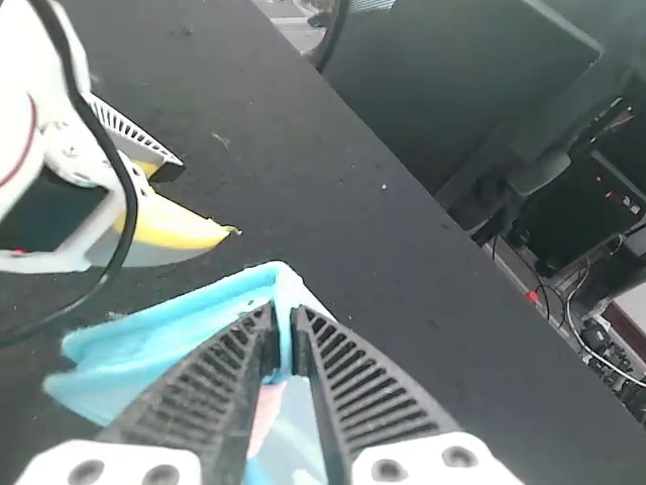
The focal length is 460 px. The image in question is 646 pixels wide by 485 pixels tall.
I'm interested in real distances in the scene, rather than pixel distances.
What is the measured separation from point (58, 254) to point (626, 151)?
140.5 cm

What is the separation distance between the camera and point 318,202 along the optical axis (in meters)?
0.45

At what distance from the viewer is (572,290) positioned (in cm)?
158.9

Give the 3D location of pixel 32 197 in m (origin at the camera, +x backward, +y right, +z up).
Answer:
(-0.138, -0.085, 0.012)

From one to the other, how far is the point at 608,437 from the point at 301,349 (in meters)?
0.44

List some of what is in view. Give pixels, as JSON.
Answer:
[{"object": "pouch", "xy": [163, 349]}]

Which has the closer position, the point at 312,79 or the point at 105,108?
the point at 105,108

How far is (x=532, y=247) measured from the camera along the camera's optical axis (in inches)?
61.16

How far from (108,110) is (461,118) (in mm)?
552

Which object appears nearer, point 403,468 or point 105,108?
point 403,468

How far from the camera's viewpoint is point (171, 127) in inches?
17.19

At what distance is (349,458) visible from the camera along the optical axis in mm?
79

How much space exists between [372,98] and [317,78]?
0.20 m

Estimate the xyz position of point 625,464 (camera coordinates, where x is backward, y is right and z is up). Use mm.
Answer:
(-417, 283, -208)

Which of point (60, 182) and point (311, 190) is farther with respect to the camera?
point (311, 190)

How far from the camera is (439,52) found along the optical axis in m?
0.64

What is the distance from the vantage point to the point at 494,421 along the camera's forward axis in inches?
15.41

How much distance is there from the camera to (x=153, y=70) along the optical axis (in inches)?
18.53
